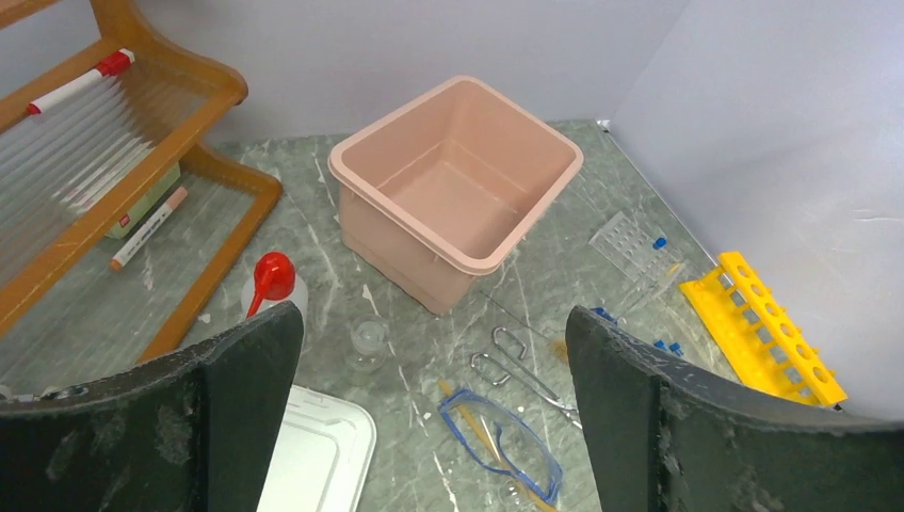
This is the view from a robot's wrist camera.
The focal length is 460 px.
What is the current distance between the fingertips and the bottle at x=368, y=351? Answer in centimeters. Tell me briefly. The gap is 30.6 cm.
